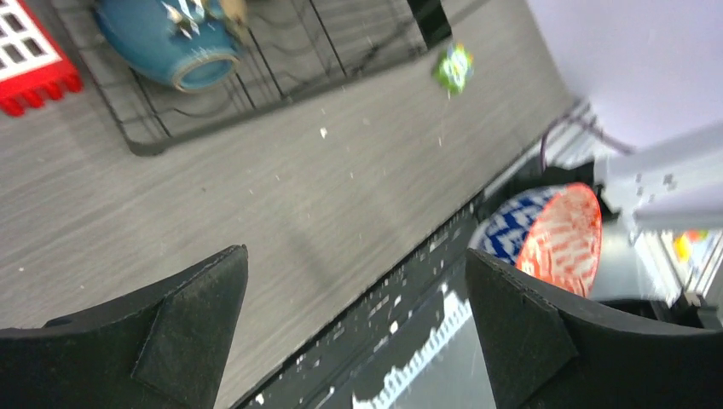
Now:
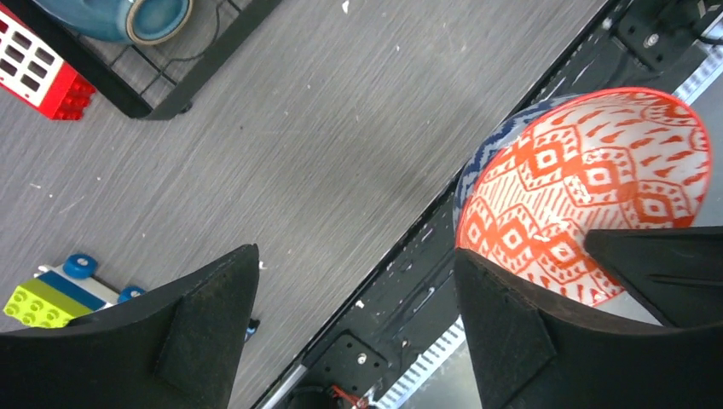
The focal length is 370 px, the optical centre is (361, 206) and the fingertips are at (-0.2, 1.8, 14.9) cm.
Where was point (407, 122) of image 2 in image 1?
[345, 230]
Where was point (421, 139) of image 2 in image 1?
[353, 247]
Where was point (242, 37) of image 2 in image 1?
[240, 119]
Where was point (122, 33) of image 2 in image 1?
[170, 71]
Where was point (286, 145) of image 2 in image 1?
[240, 219]
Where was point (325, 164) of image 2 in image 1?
[270, 246]
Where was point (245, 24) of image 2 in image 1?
[249, 113]
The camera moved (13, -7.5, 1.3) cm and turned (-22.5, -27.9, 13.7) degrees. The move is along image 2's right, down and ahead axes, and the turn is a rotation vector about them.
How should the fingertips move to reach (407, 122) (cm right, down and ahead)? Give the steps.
Same point in image 1: (345, 230)
Lens distortion: small
Corrected for the turn = (345, 230) rotated by (22.5, 27.9, -13.7) degrees = (530, 51)
Parallax in x = 530 - 407 = 123 px
Pixels from centre = 530 - 361 = 169 px
Depth = (focal length · move right - pixels from centre · move ahead) / parallax = (370 · 13 - 169 · 1.3) / 123 = (4810 - 219.7) / 123 = 4590.3 / 123 = 37.3 cm
Right of the camera = (x - centre x) · depth / focal length = (407 - 361) · 37.3 / 370 = 4.6 cm
Down from the camera = (y - centre y) · depth / focal length = (122 - 206) · 37.3 / 370 = -8.5 cm
Offset = (right, down, depth) - fingertips = (4.6, -8.5, 37.3) - (-0.2, 1.8, 14.9) = (4.8, -10.3, 22.4) cm
Between the fingers? no
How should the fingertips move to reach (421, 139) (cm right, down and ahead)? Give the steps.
Same point in image 1: (353, 247)
Lens distortion: small
Corrected for the turn = (353, 247) rotated by (22.5, 27.9, -13.7) degrees = (543, 69)
Parallax in x = 543 - 421 = 122 px
Pixels from centre = 543 - 361 = 182 px
Depth = (focal length · move right - pixels from centre · move ahead) / parallax = (370 · 13 - 182 · 1.3) / 122 = (4810 - 236.6) / 122 = 4573.4 / 122 = 37.5 cm
Right of the camera = (x - centre x) · depth / focal length = (421 - 361) · 37.5 / 370 = 6.1 cm
Down from the camera = (y - centre y) · depth / focal length = (139 - 206) · 37.5 / 370 = -6.8 cm
Offset = (right, down, depth) - fingertips = (6.1, -6.8, 37.5) - (-0.2, 1.8, 14.9) = (6.3, -8.6, 22.6) cm
Between the fingers? no
